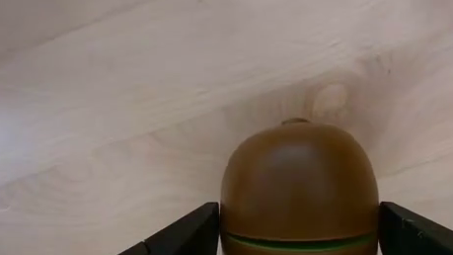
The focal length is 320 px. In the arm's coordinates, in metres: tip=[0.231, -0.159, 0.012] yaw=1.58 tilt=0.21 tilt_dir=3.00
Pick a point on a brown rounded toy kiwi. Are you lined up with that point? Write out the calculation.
Brown rounded toy kiwi: pixel (300, 203)
Where the gripper would land: (292, 213)
Gap right in the image ≈ -0.001 m
Gap up in the image ≈ 0.010 m
Image right, in the arm's axes = (cos(yaw), sin(yaw)) = (cos(1.58), sin(1.58)) = (-0.009, 1.000)
Image up, in the arm's axes = (-sin(yaw), cos(yaw)) = (-1.000, -0.009)
Move = gap right * image right + gap up * image up = -0.001 * (-0.009, 1.000) + 0.010 * (-1.000, -0.009) = (-0.010, -0.001) m
New position = tip + move = (0.231, -0.159) + (-0.010, -0.001) = (0.221, -0.160) m
Length of the move = sqrt((-0.010)^2 + (-0.001)^2) = 0.010 m
Lined up (within 0.02 m)? 0.010 < 0.02, so yes
